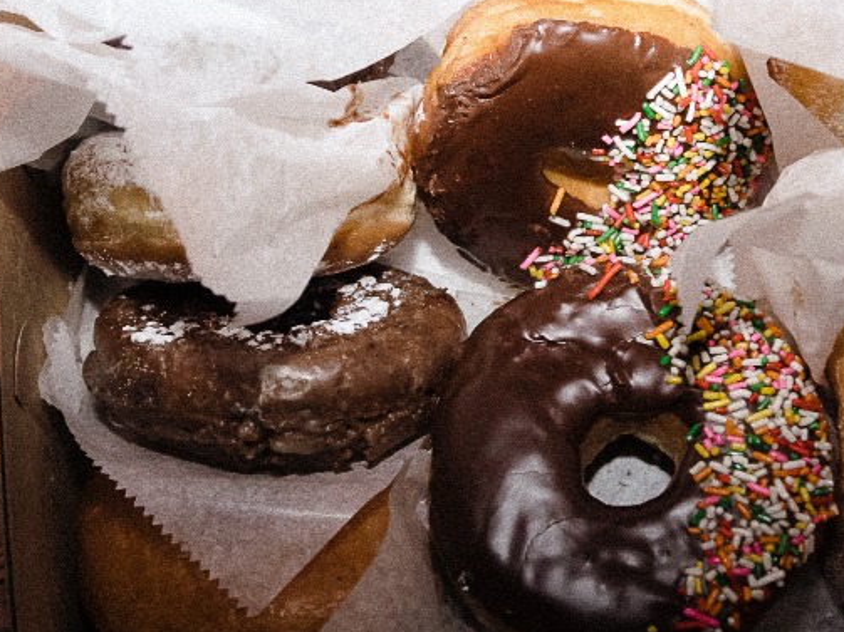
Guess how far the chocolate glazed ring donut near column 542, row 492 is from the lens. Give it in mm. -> 333 millimetres
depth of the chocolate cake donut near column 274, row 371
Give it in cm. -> 34.5 centimetres
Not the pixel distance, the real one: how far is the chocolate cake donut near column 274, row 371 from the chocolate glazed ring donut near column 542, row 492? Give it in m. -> 0.069 metres
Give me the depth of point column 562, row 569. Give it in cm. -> 32.6 centimetres
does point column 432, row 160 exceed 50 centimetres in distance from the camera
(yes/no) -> no
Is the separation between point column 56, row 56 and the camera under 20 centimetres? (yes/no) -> no
